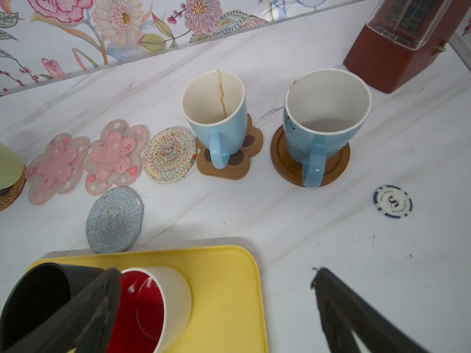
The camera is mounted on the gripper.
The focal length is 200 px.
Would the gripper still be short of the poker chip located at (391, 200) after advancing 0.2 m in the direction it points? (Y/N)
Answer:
N
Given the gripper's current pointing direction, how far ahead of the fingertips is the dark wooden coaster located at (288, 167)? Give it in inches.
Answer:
7.9 in
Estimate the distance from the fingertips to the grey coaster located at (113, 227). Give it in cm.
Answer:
29.1 cm
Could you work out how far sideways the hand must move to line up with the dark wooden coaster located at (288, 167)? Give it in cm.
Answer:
right by 11.3 cm
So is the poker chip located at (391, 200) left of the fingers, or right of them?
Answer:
right
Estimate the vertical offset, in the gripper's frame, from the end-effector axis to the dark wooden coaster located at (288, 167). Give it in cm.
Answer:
down by 4.7 cm
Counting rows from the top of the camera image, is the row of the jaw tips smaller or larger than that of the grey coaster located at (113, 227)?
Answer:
larger
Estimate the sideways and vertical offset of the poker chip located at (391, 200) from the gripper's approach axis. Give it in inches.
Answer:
right by 9.1 in / down by 2.5 in
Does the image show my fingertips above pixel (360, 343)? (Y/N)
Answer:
Y
